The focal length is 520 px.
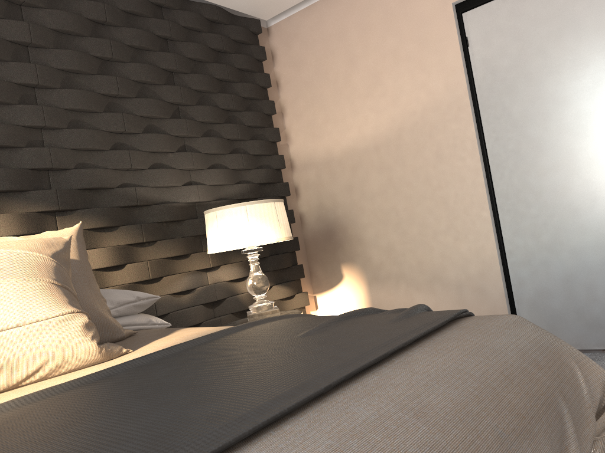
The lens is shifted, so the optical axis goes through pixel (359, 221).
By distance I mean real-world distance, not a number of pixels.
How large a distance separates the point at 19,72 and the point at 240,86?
1.38 metres

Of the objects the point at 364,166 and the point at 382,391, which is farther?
the point at 364,166

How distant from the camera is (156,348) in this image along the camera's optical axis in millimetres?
1514

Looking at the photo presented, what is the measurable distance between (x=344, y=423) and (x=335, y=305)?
120 inches

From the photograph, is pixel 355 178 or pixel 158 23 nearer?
pixel 158 23

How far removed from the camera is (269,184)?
3.62m

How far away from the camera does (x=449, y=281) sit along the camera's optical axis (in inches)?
127

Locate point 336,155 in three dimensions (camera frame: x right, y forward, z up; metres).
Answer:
(-0.16, 3.66, 0.47)

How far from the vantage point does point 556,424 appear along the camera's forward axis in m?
1.00

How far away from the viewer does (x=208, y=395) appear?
0.87 metres

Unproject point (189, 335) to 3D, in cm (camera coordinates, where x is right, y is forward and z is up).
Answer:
(-54, 166, -37)

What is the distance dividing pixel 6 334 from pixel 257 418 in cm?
86

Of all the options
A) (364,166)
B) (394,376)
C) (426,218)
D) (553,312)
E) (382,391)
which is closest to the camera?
(382,391)

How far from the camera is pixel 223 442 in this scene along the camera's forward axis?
27.0 inches

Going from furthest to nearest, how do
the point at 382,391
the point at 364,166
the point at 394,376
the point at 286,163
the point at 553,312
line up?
the point at 286,163
the point at 364,166
the point at 553,312
the point at 394,376
the point at 382,391

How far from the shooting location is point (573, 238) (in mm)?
2837

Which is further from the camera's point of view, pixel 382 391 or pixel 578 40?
pixel 578 40

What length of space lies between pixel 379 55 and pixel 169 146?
56.8 inches

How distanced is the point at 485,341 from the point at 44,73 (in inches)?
94.6

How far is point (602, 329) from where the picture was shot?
2.79 metres

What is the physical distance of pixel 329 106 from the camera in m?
3.66

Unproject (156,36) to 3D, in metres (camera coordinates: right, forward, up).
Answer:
(-1.18, 3.03, 1.08)

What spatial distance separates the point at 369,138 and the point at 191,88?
1.17 metres
